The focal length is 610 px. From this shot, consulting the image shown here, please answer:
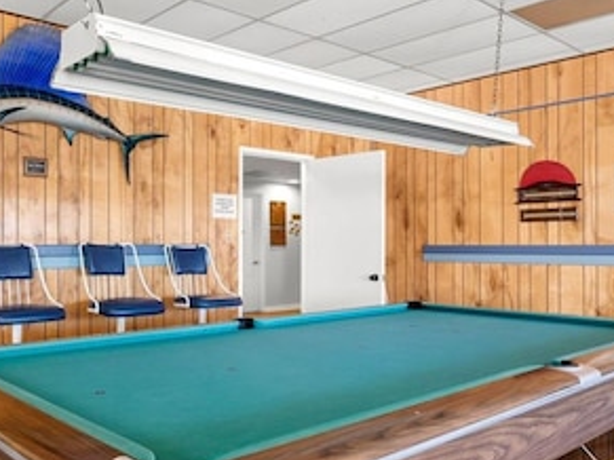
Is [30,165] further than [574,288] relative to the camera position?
No

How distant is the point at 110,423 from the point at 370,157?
4.78 meters

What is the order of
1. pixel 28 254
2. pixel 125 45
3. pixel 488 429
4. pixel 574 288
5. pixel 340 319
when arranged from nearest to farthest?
1. pixel 488 429
2. pixel 125 45
3. pixel 340 319
4. pixel 28 254
5. pixel 574 288

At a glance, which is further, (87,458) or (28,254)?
(28,254)

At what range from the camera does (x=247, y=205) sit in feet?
30.2

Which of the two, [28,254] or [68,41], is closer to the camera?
[68,41]

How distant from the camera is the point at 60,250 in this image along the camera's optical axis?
4229mm

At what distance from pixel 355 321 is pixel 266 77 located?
62.6 inches

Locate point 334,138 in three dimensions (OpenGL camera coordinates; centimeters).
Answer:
(26, 99, -675)

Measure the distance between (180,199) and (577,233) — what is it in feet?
10.9

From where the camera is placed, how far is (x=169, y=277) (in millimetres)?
4961

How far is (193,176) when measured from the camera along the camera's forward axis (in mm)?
5220

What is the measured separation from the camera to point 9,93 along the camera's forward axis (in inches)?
139

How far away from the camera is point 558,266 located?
545 centimetres

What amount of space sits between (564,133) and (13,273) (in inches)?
178

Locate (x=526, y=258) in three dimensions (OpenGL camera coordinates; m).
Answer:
(1.89, -0.26, -5.62)

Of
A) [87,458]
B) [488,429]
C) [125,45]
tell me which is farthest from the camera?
[125,45]

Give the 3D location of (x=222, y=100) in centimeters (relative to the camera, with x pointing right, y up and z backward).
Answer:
(-33, 49, -232)

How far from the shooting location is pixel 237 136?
5648mm

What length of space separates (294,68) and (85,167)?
8.83 ft

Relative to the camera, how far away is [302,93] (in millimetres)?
2302

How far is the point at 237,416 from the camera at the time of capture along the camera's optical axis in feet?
4.86

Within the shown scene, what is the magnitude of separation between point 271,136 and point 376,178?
43.2 inches
